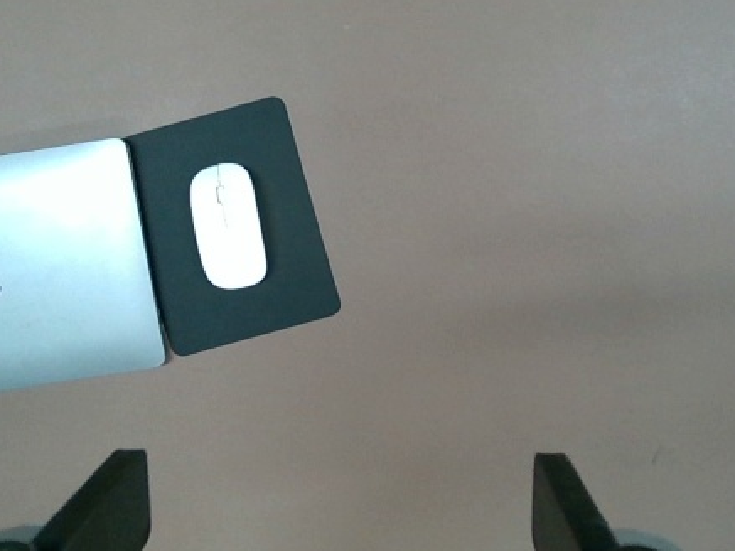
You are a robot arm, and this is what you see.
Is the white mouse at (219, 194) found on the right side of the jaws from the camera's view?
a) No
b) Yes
a) No
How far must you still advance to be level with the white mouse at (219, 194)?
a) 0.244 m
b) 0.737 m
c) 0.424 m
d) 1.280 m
c) 0.424 m
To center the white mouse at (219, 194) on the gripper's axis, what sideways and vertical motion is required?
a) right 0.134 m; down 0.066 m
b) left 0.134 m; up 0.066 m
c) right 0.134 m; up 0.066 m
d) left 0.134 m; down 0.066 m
b) left 0.134 m; up 0.066 m
